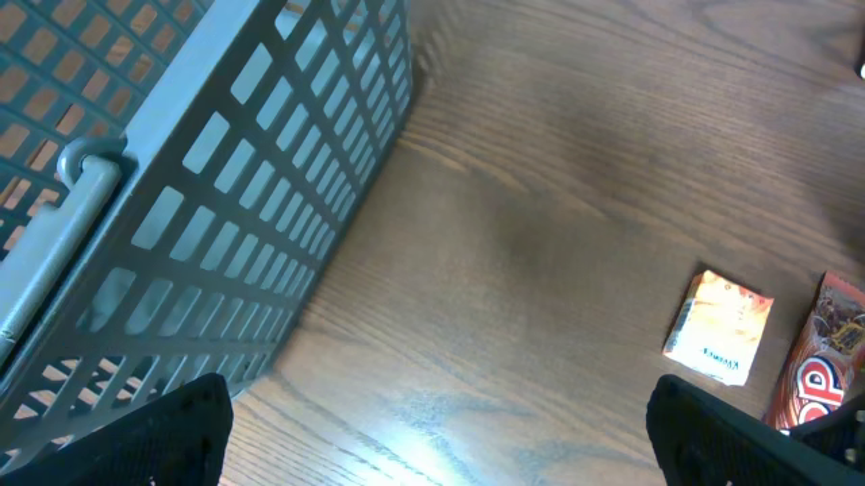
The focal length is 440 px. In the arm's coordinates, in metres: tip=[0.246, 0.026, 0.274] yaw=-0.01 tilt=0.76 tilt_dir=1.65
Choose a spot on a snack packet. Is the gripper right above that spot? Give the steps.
Snack packet: at (712, 342)
Where the gripper would land: (461, 383)
Error right in the picture ≈ 0.190 m
Error up in the picture ≈ 0.031 m
Picture right, in the arm's axes = (cos(yaw), sin(yaw)) = (cos(-0.01), sin(-0.01)) = (1.000, -0.010)
Picture up, in the arm's axes = (-sin(yaw), cos(yaw)) = (0.010, 1.000)
Move = error right × picture right + error up × picture up = 0.190 × (1.000, -0.010) + 0.031 × (0.010, 1.000) = (0.190, 0.029) m
Goal = tip + move = (0.246, 0.026) + (0.190, 0.029) = (0.436, 0.055) m
Distance to move = √(0.190² + 0.029²) = 0.192 m
Lined up (within 0.02 m)? 0.192 ≥ 0.02, so no
